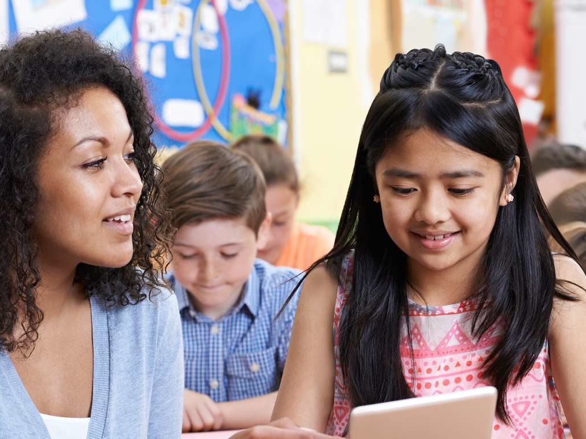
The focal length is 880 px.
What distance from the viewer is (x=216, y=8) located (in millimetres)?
3601

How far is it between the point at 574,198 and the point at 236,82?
199 cm

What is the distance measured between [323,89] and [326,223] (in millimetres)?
619

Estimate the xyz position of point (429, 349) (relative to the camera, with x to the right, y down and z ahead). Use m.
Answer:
(0.20, 0.20, 1.33)

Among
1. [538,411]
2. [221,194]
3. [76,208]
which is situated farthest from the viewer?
[221,194]

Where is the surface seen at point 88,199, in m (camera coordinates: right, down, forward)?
(-0.26, -0.03, 1.10)

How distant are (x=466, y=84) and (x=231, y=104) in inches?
98.9

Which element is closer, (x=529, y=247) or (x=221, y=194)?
(x=529, y=247)

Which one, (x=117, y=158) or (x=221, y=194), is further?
(x=221, y=194)

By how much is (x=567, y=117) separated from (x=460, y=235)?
4.06m

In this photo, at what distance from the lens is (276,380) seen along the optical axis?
1.90 m

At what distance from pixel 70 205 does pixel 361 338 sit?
0.46 meters

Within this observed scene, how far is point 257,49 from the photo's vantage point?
12.3ft

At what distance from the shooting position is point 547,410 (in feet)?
4.31

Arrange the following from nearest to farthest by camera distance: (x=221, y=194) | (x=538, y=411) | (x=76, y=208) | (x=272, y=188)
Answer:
(x=76, y=208), (x=538, y=411), (x=221, y=194), (x=272, y=188)

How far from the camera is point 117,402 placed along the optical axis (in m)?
1.18

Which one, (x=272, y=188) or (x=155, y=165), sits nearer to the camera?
(x=155, y=165)

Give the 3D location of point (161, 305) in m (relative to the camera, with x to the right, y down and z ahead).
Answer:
(-0.19, 0.13, 1.30)

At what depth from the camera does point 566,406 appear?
125cm

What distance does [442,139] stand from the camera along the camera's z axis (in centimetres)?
117

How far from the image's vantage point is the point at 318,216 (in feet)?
13.4

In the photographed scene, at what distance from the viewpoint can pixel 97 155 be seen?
3.65 ft

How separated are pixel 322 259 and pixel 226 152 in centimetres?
72
